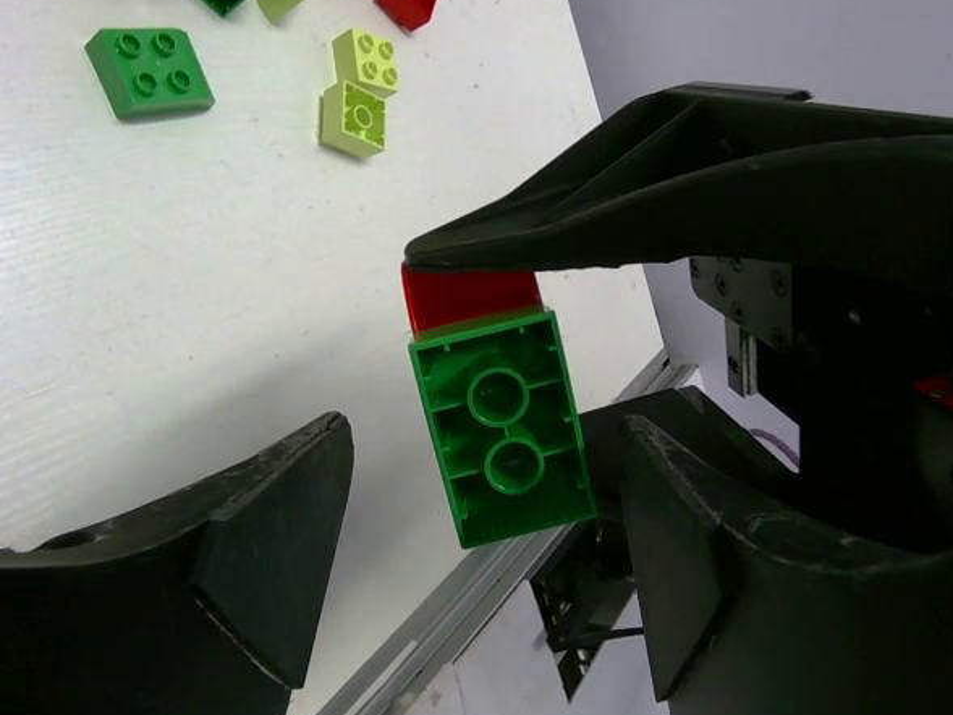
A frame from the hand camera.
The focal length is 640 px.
Would moving the green lego at 149,68 rightward in the camera view bring it horizontally closer to the square green brick at 364,55? yes
Which image direction, right or left, takes a centred tool toward the green lego at 149,68? left
